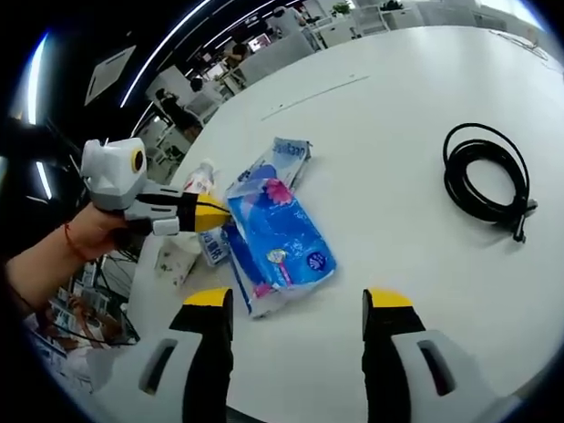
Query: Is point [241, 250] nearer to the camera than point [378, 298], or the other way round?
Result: Point [378, 298]
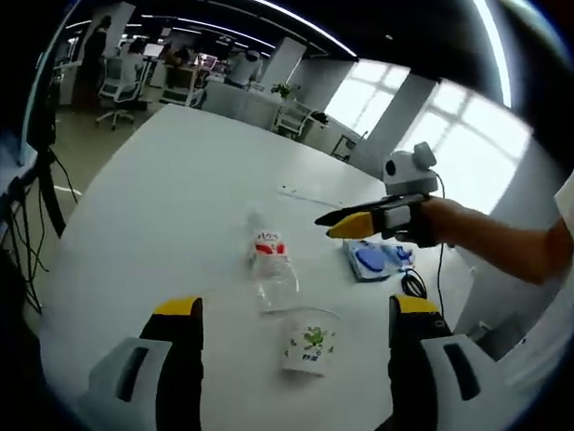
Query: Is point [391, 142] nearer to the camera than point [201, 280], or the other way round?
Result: Point [201, 280]
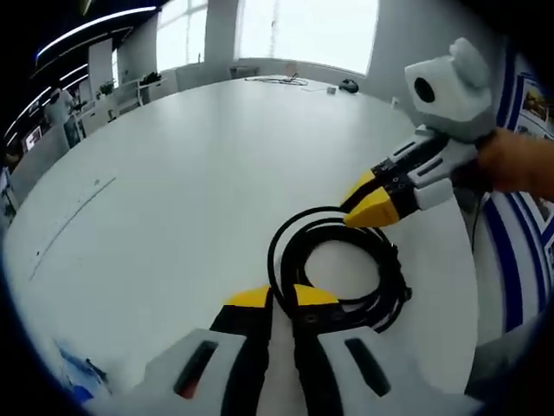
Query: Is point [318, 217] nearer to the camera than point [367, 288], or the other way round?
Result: Point [367, 288]
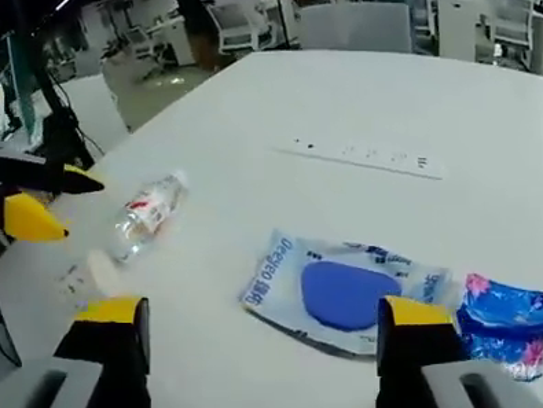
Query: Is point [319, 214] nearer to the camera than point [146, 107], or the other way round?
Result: Point [319, 214]
